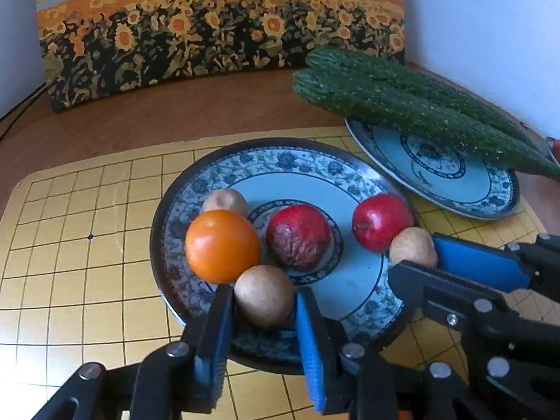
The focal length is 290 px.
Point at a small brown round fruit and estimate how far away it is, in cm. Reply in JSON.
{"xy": [264, 290], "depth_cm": 10.8}
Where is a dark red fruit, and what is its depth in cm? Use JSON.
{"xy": [298, 233], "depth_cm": 12.5}
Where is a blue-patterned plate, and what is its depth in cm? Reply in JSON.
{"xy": [462, 184], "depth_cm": 19.2}
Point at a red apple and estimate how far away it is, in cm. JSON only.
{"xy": [380, 216], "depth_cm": 13.2}
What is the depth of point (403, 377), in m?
0.07
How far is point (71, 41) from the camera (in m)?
0.22
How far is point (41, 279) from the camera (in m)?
0.13
